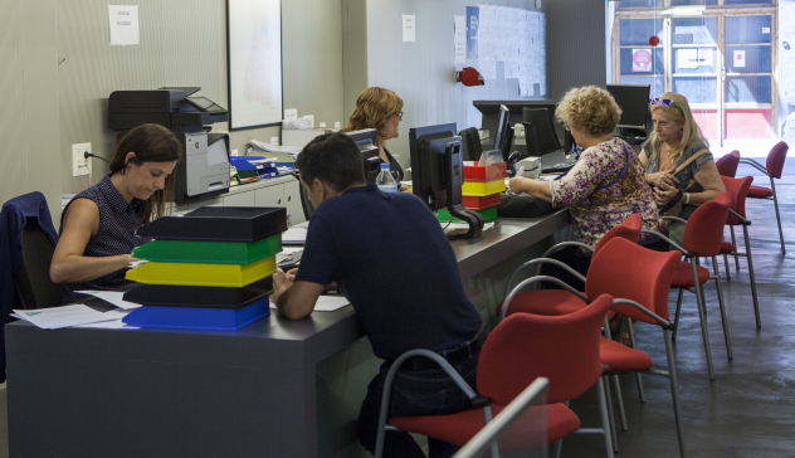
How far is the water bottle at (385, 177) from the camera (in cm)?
368.4
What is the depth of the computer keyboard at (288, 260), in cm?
258.0
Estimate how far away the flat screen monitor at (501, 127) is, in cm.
490.8
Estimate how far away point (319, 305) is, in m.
2.230
